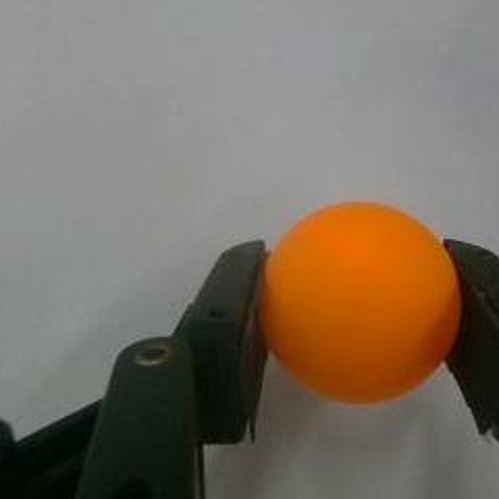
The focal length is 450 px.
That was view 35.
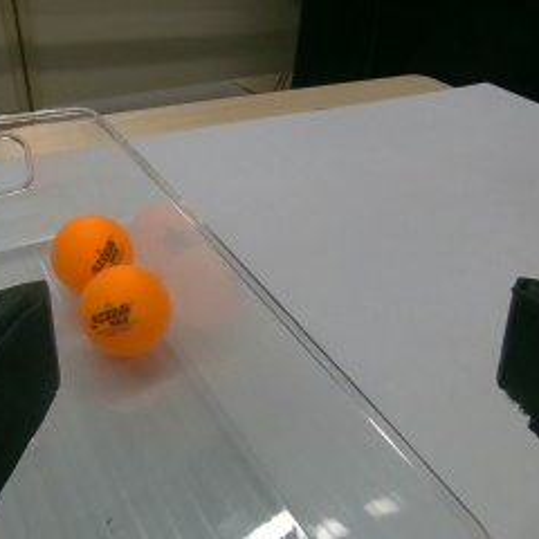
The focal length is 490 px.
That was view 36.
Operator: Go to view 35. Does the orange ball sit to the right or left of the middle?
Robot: right
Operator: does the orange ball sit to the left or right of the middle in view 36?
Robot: left
